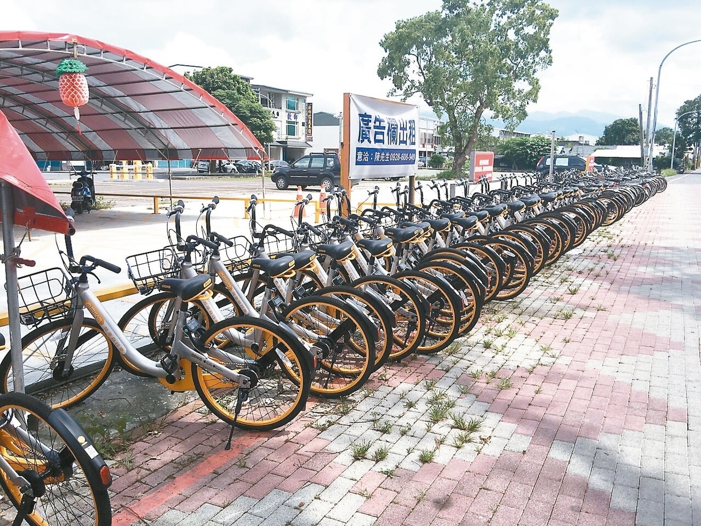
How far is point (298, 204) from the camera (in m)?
5.11
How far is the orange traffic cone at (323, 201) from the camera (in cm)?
676.0
